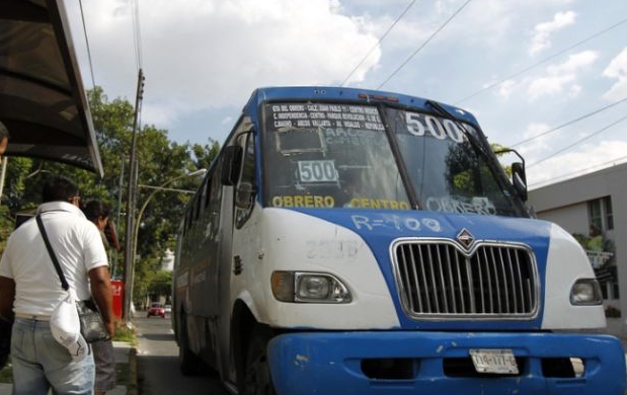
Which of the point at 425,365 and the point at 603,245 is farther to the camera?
the point at 603,245

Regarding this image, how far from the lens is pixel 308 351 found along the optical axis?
3822 millimetres

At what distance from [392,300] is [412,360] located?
1.22 feet

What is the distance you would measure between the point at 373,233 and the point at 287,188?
33.8 inches

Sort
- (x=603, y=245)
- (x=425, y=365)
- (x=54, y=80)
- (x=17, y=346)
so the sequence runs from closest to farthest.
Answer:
1. (x=17, y=346)
2. (x=425, y=365)
3. (x=54, y=80)
4. (x=603, y=245)

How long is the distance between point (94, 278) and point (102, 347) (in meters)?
1.19

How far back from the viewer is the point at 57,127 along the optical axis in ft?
32.8

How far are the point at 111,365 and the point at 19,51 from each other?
4.85 meters

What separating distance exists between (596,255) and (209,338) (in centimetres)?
2249

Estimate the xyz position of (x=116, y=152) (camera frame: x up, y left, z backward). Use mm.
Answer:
(2549, 11106, -38106)

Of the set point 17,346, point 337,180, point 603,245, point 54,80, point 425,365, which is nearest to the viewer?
point 17,346

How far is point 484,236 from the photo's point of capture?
4371 mm

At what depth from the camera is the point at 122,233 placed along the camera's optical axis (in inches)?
1537

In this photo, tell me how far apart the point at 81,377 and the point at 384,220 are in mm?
2060

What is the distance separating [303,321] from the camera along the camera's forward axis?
13.0 feet

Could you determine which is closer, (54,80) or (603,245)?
(54,80)

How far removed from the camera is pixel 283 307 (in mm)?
4031

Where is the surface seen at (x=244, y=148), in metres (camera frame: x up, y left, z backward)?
(0.39, 0.55, -5.36)

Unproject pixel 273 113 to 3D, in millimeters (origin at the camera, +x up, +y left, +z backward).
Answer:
(650, 307, -5264)

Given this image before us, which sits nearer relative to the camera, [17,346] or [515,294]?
[17,346]

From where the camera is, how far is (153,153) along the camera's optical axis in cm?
3938

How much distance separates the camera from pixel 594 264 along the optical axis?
2571cm

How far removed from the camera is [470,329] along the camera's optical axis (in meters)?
4.17
